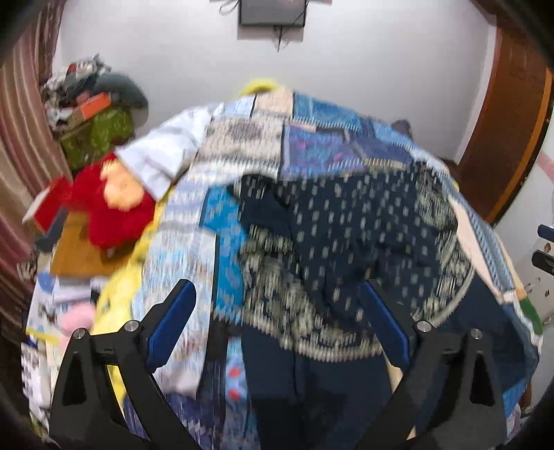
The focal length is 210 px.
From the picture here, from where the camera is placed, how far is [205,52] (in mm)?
1002

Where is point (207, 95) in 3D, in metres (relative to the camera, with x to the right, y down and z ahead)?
(-0.493, -0.900, 1.240)

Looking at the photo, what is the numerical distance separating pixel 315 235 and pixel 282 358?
19.6 centimetres

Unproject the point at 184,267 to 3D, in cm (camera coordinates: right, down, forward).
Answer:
(-13.0, 6.1, 27.3)

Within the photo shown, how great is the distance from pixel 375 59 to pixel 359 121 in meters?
0.99

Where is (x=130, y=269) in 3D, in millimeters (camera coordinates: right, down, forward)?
(-231, 72, 270)

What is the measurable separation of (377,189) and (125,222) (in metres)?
0.51

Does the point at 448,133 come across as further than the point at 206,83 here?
Yes

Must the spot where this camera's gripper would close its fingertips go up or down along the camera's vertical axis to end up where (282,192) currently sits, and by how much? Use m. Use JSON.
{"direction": "up", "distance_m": 0.092}

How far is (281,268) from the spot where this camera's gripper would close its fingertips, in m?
0.21

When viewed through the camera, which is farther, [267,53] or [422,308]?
[267,53]

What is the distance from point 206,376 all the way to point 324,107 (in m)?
0.83

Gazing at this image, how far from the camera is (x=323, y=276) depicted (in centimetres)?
30.2

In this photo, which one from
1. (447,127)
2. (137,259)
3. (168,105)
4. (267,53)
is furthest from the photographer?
(447,127)

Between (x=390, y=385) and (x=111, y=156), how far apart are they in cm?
70.0

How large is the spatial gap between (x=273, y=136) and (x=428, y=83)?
1.69m

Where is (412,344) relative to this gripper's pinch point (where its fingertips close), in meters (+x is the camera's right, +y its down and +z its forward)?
(0.051, 0.011, -0.072)

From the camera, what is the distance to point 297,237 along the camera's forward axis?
34.8cm

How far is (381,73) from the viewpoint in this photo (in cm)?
115.6

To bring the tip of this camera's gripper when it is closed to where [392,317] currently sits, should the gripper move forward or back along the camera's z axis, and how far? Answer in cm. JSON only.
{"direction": "back", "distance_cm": 5.5}

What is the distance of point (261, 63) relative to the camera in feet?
3.66

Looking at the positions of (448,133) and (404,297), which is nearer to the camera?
(404,297)

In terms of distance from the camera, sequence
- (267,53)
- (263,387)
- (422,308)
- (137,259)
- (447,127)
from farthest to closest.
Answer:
1. (447,127)
2. (267,53)
3. (137,259)
4. (422,308)
5. (263,387)

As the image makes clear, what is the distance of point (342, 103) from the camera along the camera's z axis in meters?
1.37

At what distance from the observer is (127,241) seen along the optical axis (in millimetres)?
361

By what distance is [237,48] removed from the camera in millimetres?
1015

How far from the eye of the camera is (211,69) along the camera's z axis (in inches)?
43.44
